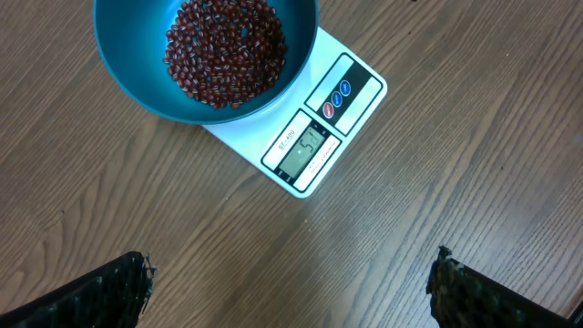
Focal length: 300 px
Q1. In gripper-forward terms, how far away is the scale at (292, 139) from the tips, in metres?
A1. 0.208 metres

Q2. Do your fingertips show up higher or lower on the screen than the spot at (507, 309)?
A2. higher

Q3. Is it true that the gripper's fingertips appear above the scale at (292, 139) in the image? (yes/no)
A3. no

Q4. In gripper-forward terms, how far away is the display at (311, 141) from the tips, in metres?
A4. 0.209 metres

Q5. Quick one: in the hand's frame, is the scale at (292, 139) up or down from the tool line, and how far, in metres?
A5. down 0.037 metres

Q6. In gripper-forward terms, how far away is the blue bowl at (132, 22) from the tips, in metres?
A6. 0.209 metres

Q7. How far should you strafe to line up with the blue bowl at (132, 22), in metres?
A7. left 0.138 metres

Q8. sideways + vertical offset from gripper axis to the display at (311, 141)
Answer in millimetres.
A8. right 19 millimetres and down 39 millimetres

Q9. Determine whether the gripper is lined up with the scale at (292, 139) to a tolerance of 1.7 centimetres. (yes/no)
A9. no

